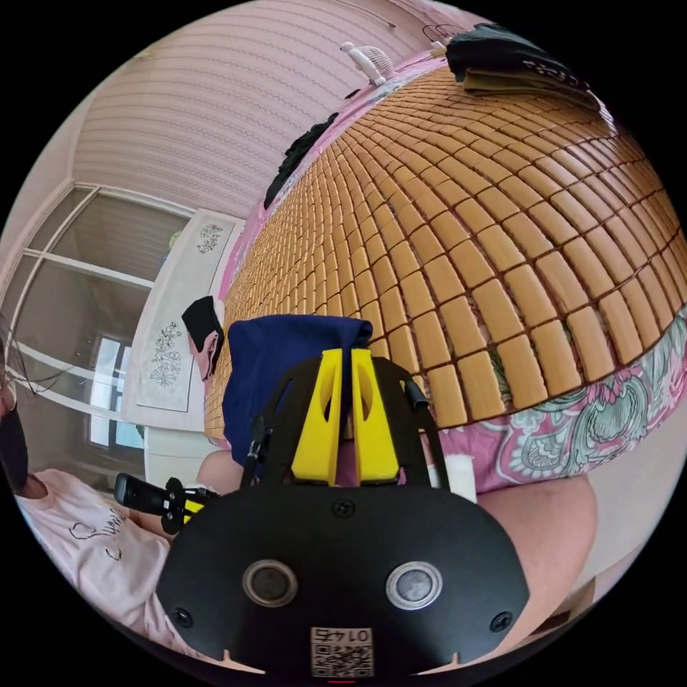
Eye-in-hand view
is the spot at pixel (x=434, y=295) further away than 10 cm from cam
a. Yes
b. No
a.
